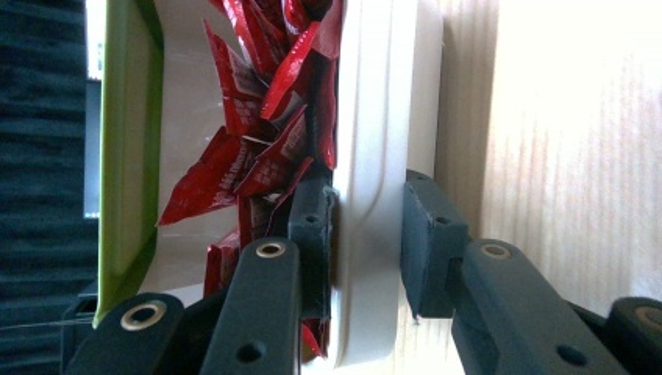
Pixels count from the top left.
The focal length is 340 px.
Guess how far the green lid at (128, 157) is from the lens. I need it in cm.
~14.0 cm
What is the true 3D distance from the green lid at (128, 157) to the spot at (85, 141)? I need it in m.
~2.044 m
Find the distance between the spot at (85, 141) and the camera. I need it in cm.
~176.9 cm
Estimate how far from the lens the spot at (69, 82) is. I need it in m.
~1.739 m
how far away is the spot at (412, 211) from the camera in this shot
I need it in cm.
~8.1 cm
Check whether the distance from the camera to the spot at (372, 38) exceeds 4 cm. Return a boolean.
True
